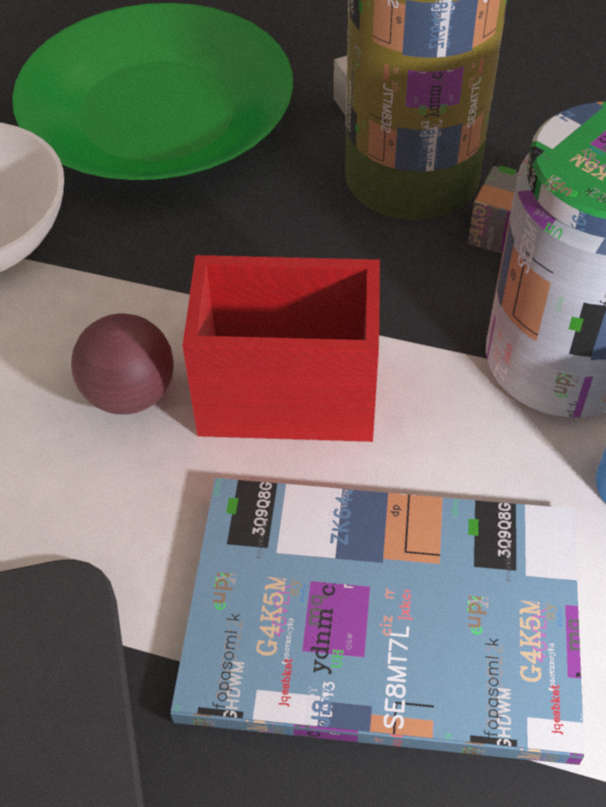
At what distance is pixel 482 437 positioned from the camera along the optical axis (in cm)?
58.3

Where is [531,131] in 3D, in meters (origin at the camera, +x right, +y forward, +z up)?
(0.154, 0.731, 0.184)

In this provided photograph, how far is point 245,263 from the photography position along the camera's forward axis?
55.5 cm

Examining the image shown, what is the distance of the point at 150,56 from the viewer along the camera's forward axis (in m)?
0.778

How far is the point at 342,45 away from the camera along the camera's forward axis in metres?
0.791

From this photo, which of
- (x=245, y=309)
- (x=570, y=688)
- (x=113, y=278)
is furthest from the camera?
(x=113, y=278)

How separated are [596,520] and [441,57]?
0.855ft

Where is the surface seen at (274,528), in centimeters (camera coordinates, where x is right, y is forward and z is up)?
(-1.4, 53.8, -6.2)

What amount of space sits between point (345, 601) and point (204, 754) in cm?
9.4

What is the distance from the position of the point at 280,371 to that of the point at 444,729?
186 millimetres

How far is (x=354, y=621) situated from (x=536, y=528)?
0.341 feet

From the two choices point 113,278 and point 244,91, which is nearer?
point 113,278

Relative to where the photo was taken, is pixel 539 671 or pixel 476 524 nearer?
pixel 539 671

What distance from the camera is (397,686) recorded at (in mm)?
488

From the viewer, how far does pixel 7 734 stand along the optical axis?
0.480 m

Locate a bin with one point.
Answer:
[283,369]

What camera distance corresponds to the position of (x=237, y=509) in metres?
0.545

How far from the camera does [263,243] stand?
0.673 meters

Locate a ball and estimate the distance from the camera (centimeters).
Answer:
(122, 363), 55.5 centimeters
